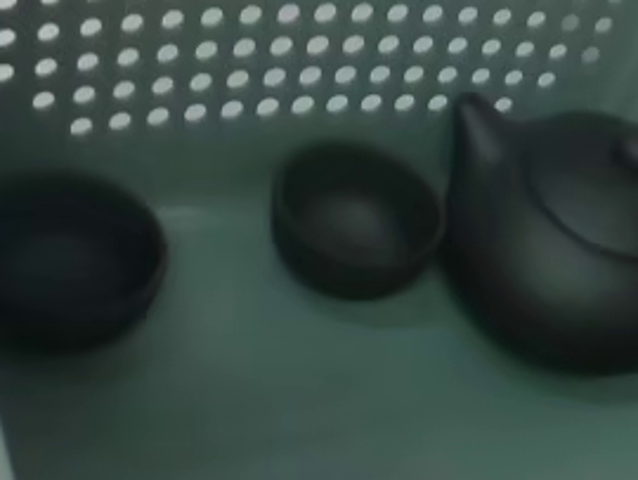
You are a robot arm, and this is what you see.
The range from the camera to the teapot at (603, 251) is 374 millimeters.
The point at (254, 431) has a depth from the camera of 366 millimeters.
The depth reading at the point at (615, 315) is 377 millimeters.
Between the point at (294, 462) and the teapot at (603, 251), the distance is 98 millimeters.
